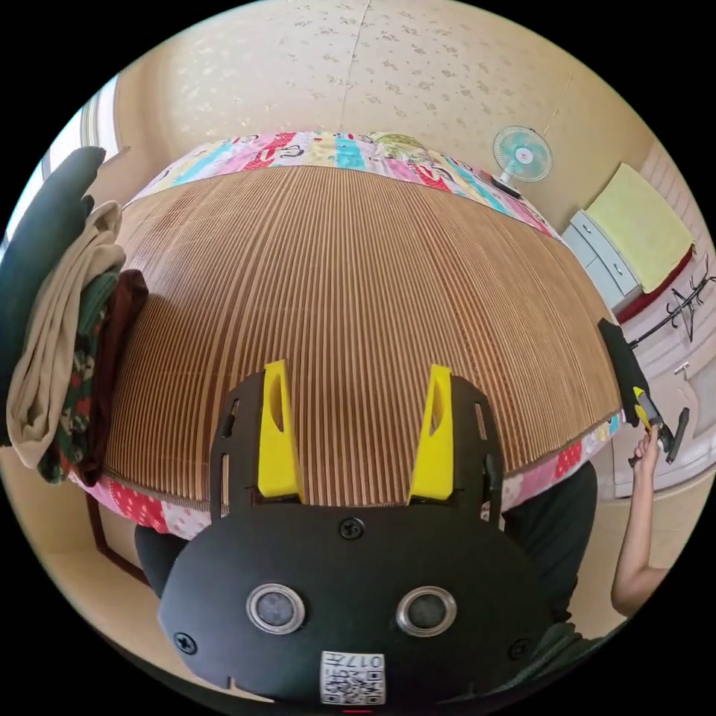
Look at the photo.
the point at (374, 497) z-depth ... 19.9 centimeters.
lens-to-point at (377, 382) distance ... 25.3 centimeters.
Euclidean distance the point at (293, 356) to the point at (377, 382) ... 10.6 centimeters.
